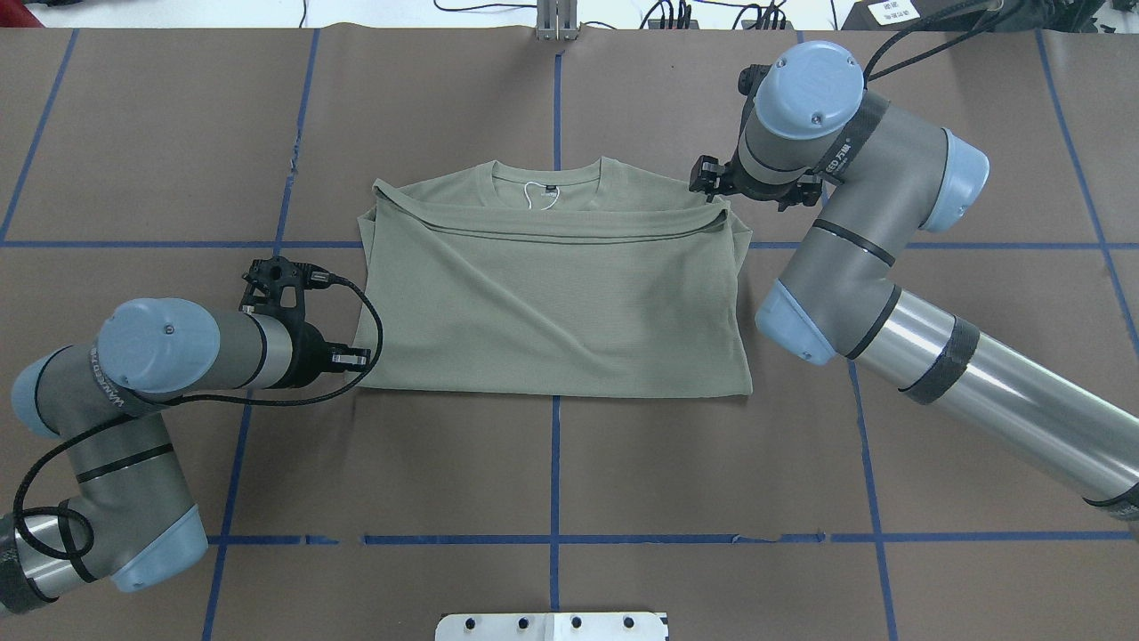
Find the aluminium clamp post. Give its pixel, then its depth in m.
(556, 19), 0.990 m
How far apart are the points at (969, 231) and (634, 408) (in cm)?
56.8
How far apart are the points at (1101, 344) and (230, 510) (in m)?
1.169
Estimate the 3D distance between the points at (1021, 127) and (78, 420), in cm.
127.1
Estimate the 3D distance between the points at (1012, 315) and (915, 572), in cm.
38.4
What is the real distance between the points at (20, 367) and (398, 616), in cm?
60.4
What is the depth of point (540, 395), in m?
0.818
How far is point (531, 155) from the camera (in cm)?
95.0
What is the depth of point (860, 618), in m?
0.732
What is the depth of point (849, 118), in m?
0.504
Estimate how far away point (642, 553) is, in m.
0.755
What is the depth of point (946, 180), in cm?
49.4
